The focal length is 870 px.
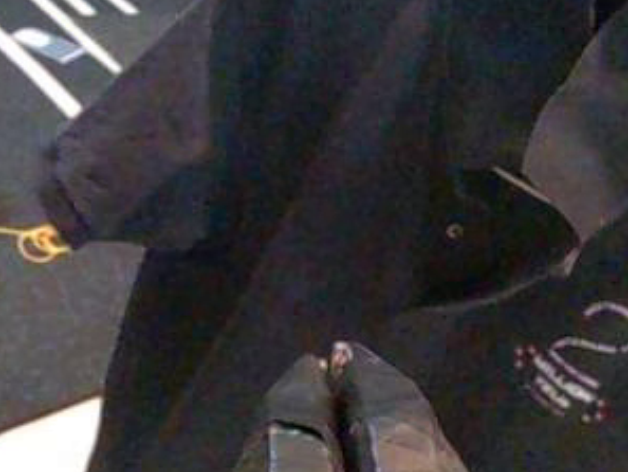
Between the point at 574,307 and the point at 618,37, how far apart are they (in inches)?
6.17

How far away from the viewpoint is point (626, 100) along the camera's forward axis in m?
0.427

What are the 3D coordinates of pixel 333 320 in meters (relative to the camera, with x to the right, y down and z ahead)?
(0.011, 0.054, 0.550)

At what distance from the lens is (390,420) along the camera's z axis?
87 mm

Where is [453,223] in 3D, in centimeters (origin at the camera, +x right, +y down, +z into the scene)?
(7.8, -0.7, 49.2)

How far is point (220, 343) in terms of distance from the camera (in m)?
0.600

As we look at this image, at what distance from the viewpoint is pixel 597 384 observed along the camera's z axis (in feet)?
1.708

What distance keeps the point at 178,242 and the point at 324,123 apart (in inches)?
5.22

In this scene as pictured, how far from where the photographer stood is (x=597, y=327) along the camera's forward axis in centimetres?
50.1

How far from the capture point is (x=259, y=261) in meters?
0.567

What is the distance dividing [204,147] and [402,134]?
125mm

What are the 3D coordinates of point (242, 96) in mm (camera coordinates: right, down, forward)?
(-44, -84, 517)

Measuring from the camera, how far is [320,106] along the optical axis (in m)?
0.507

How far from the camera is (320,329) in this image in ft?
1.818

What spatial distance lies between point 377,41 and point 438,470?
0.422 meters

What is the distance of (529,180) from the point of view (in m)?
0.457
